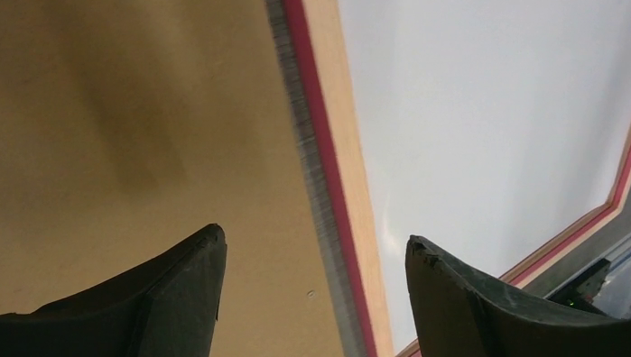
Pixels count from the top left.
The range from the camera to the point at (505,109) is 27 centimetres.
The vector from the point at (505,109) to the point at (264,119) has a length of 18 centimetres.
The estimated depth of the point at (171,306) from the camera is 9 centimetres.
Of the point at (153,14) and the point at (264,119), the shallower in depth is the point at (153,14).
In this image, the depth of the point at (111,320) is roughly 7 centimetres.
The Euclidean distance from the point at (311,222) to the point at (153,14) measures 13 centimetres.
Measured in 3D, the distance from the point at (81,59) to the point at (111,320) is 10 centimetres.
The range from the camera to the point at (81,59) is 13 centimetres.
